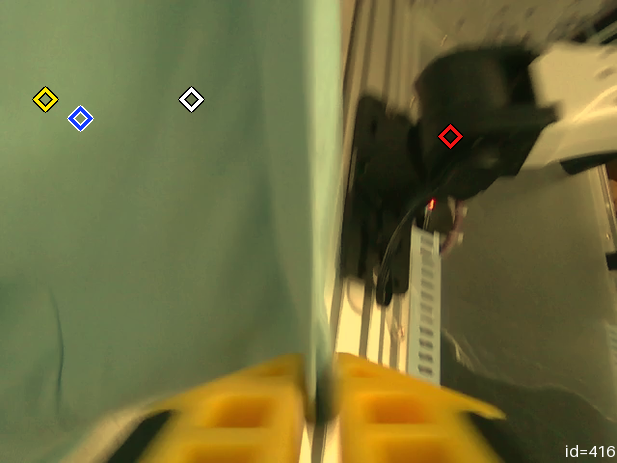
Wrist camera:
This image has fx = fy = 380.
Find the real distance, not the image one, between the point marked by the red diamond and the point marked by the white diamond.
18.0 centimetres
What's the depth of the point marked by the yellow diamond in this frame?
22.1 centimetres
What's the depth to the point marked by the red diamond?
23.0 centimetres
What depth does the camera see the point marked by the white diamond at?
27.0 centimetres
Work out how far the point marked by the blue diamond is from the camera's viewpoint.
22.8 centimetres
